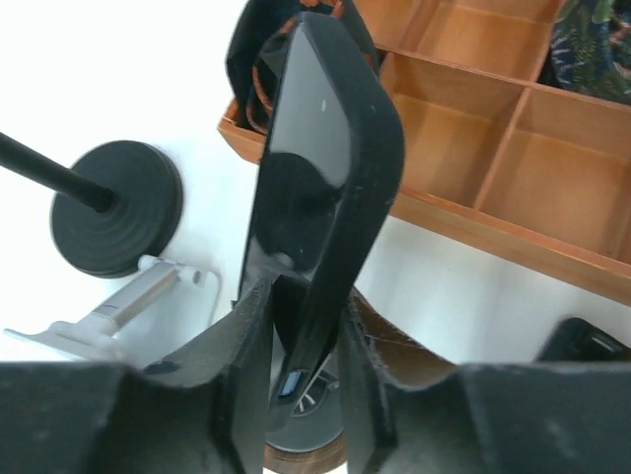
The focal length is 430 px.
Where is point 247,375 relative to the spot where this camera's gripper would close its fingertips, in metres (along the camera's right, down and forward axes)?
(-0.009, 0.009, -0.068)

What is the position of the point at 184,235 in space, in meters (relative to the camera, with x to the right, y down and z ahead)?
(-0.099, -0.001, 0.321)

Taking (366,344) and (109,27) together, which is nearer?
(366,344)

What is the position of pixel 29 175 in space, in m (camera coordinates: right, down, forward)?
(-0.174, -0.037, 0.255)

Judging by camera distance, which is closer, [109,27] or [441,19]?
[441,19]

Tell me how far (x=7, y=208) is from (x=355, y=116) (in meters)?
0.396

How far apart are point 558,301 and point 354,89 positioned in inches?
9.06

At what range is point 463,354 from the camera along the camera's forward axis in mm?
259

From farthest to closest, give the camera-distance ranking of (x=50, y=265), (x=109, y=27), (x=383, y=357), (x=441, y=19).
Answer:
(x=109, y=27) → (x=50, y=265) → (x=441, y=19) → (x=383, y=357)

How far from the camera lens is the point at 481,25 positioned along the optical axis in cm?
31.0

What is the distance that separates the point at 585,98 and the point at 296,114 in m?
0.205

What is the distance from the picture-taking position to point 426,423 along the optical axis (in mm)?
46

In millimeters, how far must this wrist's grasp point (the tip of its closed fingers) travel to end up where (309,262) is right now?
48

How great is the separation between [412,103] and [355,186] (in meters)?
0.246

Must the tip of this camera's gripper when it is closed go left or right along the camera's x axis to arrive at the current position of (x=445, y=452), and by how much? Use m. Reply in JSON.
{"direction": "right", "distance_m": 0.016}

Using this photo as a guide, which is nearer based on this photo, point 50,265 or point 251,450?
point 251,450

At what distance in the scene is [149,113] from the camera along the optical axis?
1.179 feet

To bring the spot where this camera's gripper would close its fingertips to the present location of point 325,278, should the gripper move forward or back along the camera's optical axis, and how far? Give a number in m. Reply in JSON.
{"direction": "back", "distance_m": 0.050}

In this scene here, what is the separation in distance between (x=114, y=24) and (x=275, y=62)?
25.8 cm

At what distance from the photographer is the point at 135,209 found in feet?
1.044

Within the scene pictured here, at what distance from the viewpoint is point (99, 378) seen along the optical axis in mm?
33

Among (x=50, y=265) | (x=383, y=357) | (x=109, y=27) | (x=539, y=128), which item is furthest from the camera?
(x=109, y=27)

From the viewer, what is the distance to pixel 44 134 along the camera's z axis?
0.378 metres

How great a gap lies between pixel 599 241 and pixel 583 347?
0.216ft

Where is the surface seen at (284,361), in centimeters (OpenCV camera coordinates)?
(-0.9, 3.6, 12.2)

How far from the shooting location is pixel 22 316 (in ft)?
1.090

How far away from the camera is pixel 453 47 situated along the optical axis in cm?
31.0
